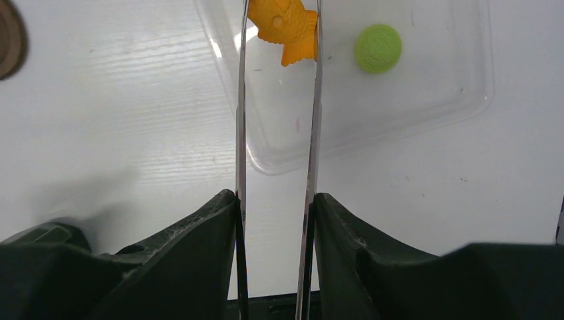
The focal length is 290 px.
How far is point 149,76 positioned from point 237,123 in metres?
0.095

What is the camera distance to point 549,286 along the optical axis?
3.0cm

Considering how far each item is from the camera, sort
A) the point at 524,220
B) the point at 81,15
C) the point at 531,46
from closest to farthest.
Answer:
the point at 81,15 → the point at 531,46 → the point at 524,220

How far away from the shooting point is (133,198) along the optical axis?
0.314 m

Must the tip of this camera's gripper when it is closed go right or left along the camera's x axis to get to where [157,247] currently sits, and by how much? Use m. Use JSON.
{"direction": "left", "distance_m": 0.028}

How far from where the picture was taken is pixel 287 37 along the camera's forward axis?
0.560ft

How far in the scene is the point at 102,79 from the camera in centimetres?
27.5

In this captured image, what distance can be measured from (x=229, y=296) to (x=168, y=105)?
0.238m

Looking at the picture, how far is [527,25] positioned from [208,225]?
0.348 meters

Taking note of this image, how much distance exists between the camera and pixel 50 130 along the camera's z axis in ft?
0.943

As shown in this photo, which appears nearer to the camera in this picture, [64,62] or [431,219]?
[64,62]

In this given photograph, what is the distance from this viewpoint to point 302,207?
0.324m

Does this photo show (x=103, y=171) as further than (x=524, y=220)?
No

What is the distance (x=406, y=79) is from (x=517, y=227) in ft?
0.771

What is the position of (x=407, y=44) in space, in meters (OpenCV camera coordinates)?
(0.122, -0.109, 0.273)

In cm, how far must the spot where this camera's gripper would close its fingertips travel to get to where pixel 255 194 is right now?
17.1

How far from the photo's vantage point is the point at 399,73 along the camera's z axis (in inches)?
11.06

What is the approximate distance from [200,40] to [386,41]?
17.4cm

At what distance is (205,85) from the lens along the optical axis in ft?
0.919

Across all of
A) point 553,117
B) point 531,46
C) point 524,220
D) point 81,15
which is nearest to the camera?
point 81,15

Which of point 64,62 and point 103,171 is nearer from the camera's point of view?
point 64,62

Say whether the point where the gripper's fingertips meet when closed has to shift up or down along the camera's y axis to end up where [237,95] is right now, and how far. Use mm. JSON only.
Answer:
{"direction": "up", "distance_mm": 81}

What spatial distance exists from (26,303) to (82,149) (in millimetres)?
322

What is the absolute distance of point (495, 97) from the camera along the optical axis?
29.1 centimetres

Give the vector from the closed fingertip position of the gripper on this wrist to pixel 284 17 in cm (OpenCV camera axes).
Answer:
(0.5, -9.8, 1.3)

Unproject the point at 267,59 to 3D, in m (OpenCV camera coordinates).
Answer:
(-0.012, -0.095, 0.274)

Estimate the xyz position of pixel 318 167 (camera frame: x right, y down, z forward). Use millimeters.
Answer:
(42, 9, 309)
